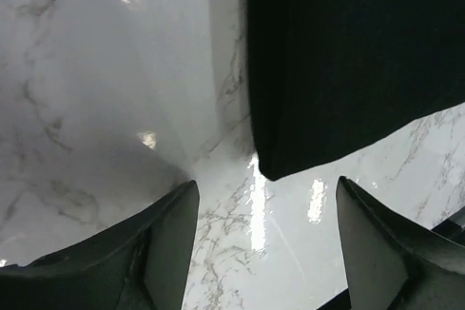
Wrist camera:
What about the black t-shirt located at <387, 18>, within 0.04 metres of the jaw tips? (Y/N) N
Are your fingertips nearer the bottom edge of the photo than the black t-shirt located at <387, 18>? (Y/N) Y
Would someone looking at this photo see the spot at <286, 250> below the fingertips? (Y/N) Y
